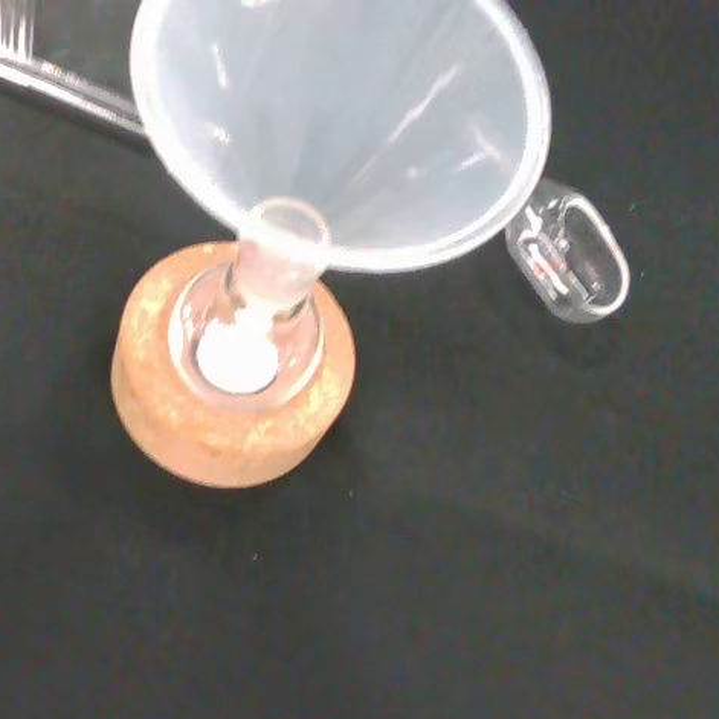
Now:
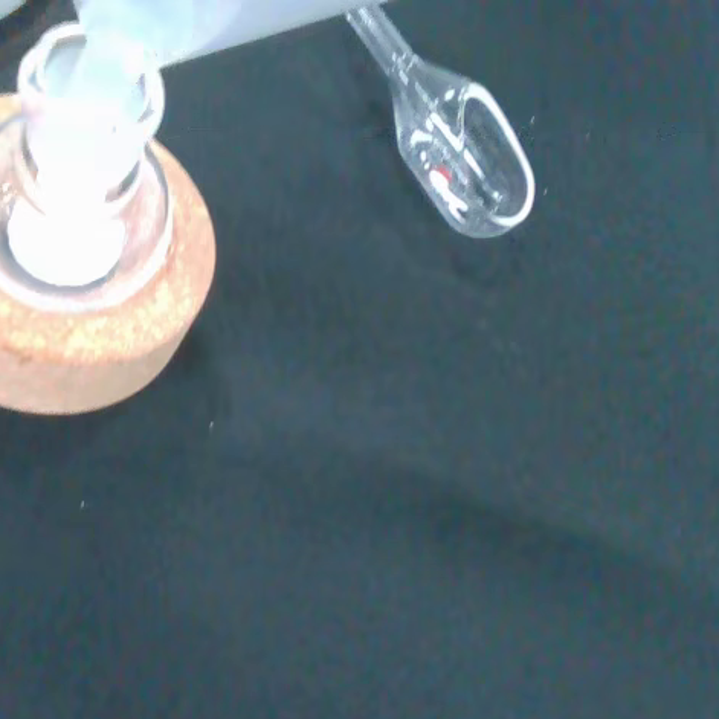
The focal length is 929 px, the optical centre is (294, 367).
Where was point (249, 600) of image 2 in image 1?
[383, 634]
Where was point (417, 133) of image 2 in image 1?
[524, 233]
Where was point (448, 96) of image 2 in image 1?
[551, 205]
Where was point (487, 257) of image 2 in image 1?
[587, 338]
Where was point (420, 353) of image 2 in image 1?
[525, 427]
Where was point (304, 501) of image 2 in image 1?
[427, 555]
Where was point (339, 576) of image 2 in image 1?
[456, 616]
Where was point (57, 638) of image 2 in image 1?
[240, 660]
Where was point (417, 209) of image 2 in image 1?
[524, 299]
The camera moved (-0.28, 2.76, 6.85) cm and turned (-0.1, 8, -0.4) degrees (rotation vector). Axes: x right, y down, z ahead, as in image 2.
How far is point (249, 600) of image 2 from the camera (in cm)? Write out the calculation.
Match in image 1: (383, 634)
Lens distortion: small
Without the rotation = (383, 634) rotated by (0.1, -8, 0.4) degrees = (251, 631)
Parallax in y = 631 - 600 = 31 px
Pixels from centre = 631 - 367 = 264 px
Depth = (focal length * move down - pixels from centre * move ahead) / parallax = (929 * 2.76 - 264 * 6.85) / 31 = (2564.04 - 1808.4) / 31 = 755.64 / 31 = 24.4 cm
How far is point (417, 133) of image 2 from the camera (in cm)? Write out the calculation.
Match in image 1: (524, 233)
Lens distortion: small
Without the rotation = (524, 233) rotated by (0.1, -8, 0.4) degrees = (391, 236)
Parallax in y = 236 - 133 = 103 px
Pixels from centre = 236 - 367 = -131 px
Depth = (focal length * move down - pixels from centre * move ahead) / parallax = (929 * 2.76 - (-131) * 6.85) / 103 = (2564.04 - (-897.35)) / 103 = 3461.39 / 103 = 33.6 cm
